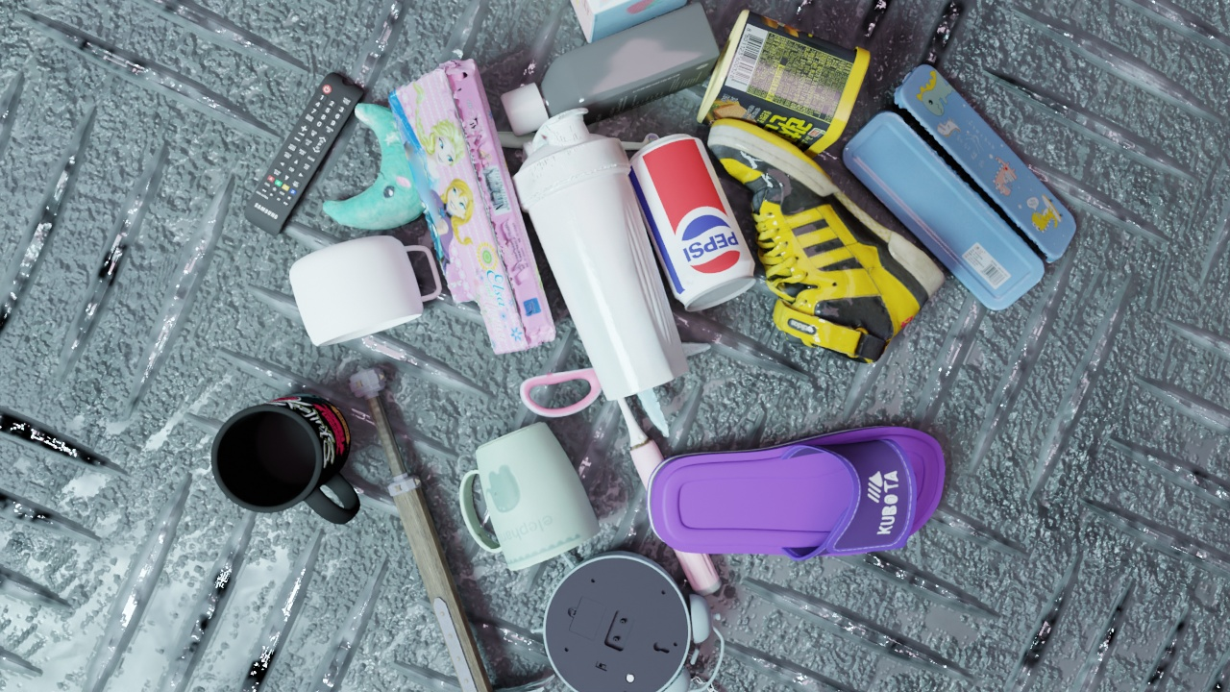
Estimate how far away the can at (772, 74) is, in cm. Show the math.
Edge pixels: (717, 63), (853, 108)
Real size across the view ≈ 11.6 cm
Size in pixels = √((853 - 717)² + (108 - 63)²) = 143 px
Focal length ≈ 880 px
Distance from the camera = focal length · real size / size in pixels = 880 · 11.6 / 143 = 71.4 cm
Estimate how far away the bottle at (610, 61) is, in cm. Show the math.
Edge pixels: (507, 117), (713, 34)
Real size across the view ≈ 18.2 cm
Size in pixels = √((713 - 507)² + (117 - 34)²) = 222 px
Distance from the camera = focal length · real size / size in pixels = 880 · 18.2 / 222 = 72.1 cm
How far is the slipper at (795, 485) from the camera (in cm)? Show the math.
Edge pixels: (649, 515), (946, 473)
Real size across the view ≈ 24.9 cm
Size in pixels = √((946 - 649)² + (515 - 473)²) = 300 px
Distance from the camera = focal length · real size / size in pixels = 880 · 24.9 / 300 = 73.0 cm
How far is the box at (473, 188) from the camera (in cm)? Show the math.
Edge pixels: (429, 73), (516, 351)
Real size across the view ≈ 23.3 cm
Size in pixels = √((516 - 429)² + (351 - 73)²) = 291 px
Distance from the camera = focal length · real size / size in pixels = 880 · 23.3 / 291 = 70.5 cm
